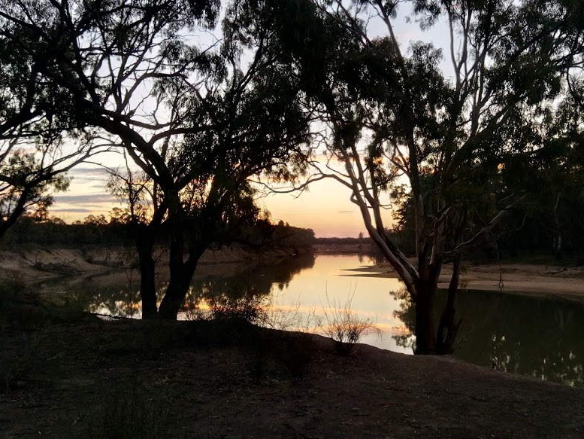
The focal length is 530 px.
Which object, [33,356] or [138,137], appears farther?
[138,137]

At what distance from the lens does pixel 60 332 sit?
688cm

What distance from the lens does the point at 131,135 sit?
8.80 metres

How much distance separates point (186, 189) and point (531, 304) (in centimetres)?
1758

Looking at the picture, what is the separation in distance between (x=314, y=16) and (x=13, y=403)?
262 inches

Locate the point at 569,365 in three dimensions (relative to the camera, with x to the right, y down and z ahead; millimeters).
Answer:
(6050, 3181, 11262)

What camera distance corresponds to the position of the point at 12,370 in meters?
4.50

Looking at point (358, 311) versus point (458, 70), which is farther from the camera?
point (358, 311)

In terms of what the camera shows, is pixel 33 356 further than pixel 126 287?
No

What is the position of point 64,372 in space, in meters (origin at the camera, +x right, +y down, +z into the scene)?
(-2.06, 1.38, 4.94)

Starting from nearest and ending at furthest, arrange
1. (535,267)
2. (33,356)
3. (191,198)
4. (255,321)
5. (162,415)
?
(162,415) → (33,356) → (255,321) → (191,198) → (535,267)

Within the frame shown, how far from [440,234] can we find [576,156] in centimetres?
269

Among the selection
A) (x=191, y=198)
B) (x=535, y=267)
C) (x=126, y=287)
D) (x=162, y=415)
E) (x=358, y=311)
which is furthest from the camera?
(x=535, y=267)

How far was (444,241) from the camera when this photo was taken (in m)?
9.80

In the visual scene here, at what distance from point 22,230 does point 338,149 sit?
86.9 feet

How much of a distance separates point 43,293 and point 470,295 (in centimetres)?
1838

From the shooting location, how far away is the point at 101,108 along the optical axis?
27.6ft

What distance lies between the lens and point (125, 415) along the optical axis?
3239 mm

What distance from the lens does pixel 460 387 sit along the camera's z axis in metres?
4.92

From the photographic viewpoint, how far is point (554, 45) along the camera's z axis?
9502 mm

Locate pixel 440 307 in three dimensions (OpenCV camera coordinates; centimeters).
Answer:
(541, 319, 1902)

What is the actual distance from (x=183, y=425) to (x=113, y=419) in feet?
2.12

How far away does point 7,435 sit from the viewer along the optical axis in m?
3.35
